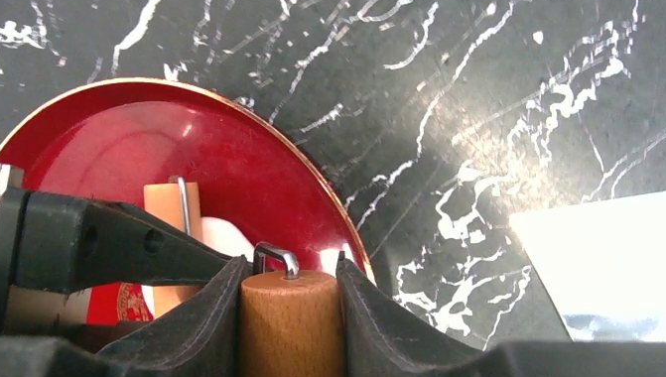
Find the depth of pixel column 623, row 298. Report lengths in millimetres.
223 millimetres or so.
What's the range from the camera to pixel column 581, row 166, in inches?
Approximately 9 inches.
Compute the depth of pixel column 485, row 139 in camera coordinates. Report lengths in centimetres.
That's 23 centimetres.
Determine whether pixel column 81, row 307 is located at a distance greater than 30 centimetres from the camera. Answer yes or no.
No
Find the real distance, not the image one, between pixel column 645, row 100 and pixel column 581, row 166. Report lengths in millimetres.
Best guess: 39 millimetres.
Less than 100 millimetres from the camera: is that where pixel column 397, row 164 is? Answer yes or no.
No
